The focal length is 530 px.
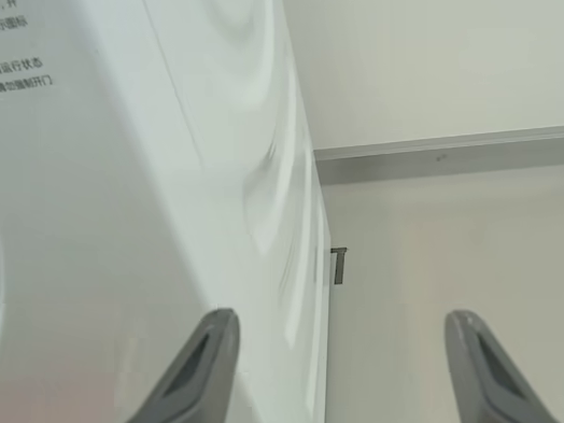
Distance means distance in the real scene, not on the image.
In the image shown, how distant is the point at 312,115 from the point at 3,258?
650 mm

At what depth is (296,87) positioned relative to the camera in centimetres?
66.0

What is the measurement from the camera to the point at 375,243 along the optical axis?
2.624 ft

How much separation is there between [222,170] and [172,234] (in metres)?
0.08

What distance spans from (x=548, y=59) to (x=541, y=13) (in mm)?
64

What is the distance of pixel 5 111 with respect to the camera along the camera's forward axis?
8.34 inches

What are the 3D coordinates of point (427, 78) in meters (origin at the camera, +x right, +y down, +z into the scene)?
(0.209, -0.190, 0.800)

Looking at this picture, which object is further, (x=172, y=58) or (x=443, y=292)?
(x=443, y=292)

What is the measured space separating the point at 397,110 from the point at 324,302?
338mm

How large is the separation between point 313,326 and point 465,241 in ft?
1.05

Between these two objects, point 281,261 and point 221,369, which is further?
point 281,261

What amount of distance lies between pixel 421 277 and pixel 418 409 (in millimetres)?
223

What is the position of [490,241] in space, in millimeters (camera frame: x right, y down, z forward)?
(298, 41, 750)

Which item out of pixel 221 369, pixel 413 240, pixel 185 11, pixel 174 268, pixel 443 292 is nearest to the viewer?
pixel 221 369

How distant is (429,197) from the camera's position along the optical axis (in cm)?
87.7

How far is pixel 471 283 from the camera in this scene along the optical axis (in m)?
0.68

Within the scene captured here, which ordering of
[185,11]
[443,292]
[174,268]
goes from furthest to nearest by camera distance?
[443,292] > [185,11] > [174,268]

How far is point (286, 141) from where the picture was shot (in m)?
0.55

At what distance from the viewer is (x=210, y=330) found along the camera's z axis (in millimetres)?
100

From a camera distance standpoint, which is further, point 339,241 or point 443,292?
point 339,241

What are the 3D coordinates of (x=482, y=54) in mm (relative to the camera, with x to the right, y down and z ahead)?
(278, -217, 771)

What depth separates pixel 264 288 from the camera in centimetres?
36.7

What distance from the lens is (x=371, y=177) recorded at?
965 millimetres
